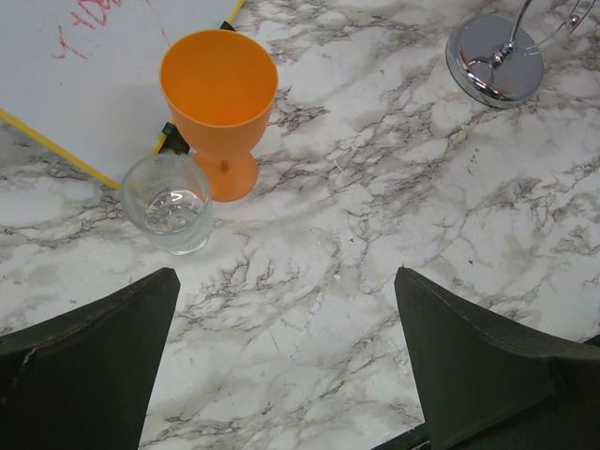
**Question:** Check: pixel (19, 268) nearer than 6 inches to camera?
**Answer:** No.

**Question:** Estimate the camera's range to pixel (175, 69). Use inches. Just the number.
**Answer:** 10.8

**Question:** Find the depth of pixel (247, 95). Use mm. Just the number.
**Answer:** 317

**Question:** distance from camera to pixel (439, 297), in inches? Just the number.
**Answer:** 4.2

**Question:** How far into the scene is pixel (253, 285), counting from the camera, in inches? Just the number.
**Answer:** 15.5

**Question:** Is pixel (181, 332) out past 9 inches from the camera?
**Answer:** Yes.

